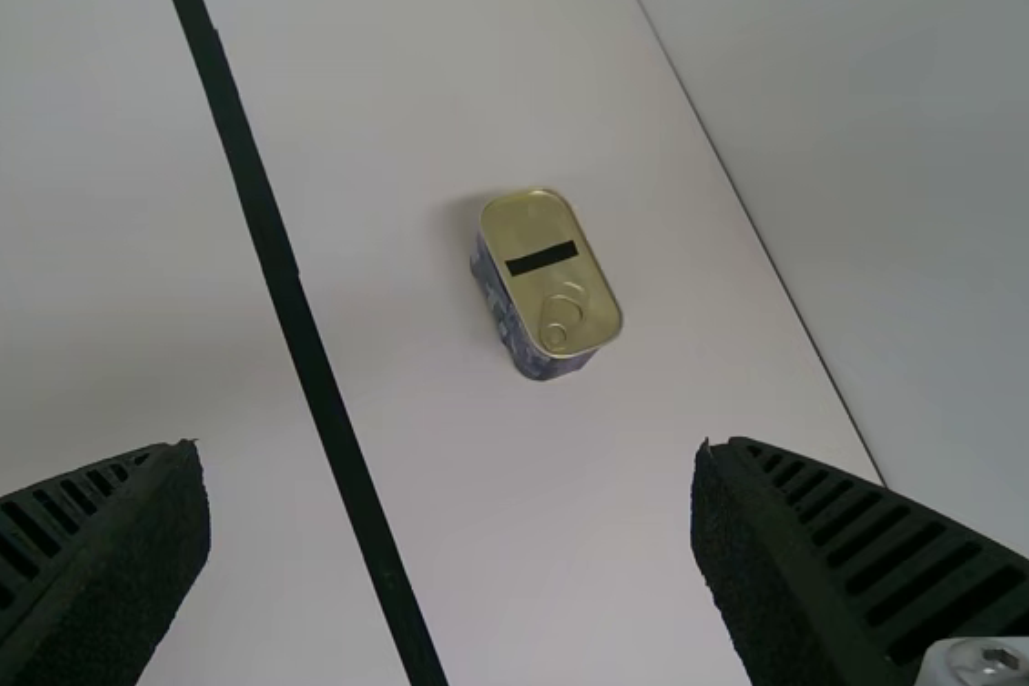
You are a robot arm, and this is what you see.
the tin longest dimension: 10.5 centimetres
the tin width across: 6.5 centimetres
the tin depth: 39.2 centimetres
